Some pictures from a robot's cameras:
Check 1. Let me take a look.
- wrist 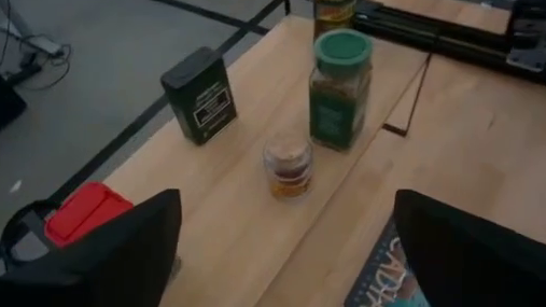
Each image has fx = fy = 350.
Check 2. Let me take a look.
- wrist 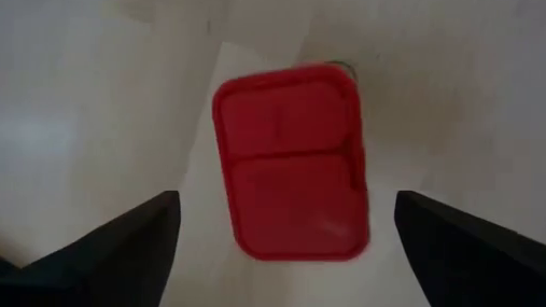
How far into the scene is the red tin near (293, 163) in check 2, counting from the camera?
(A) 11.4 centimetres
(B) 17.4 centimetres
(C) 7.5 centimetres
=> (A)
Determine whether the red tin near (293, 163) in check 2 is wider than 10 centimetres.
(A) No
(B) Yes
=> (A)
